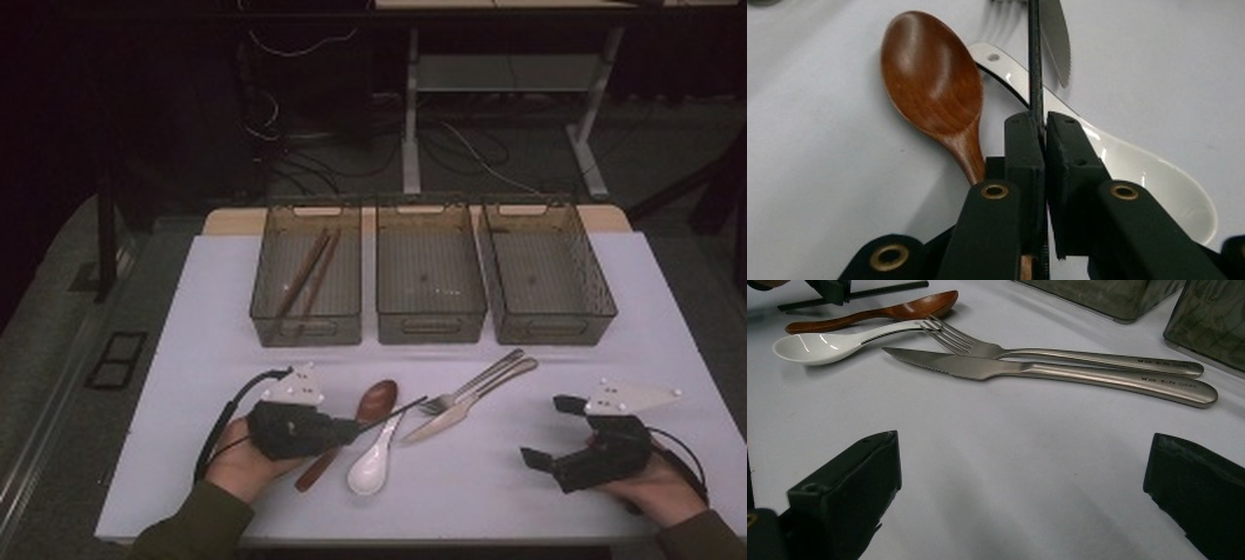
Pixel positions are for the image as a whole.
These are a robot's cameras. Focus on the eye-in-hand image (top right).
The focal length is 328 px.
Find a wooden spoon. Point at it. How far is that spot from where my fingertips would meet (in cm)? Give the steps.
Where the fingertips would meet: at (1038, 140), depth: about 11.4 cm
Wooden spoon: at (934, 86), depth: about 14.6 cm
Forward = object depth - fingertip depth = 14.6 - 11.4 = 3.2 cm
Right of the fingertips: about -4.3 cm
Down from the fingertips: about -2.2 cm
Straight-line distance = sqrt(forward^2 + right^2 + down^2) = sqrt(3.2^2 + (-4.3)^2 + (-2.2)^2) = 5.8 cm
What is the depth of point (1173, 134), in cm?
16.9
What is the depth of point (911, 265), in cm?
5.5
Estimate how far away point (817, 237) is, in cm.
11.7
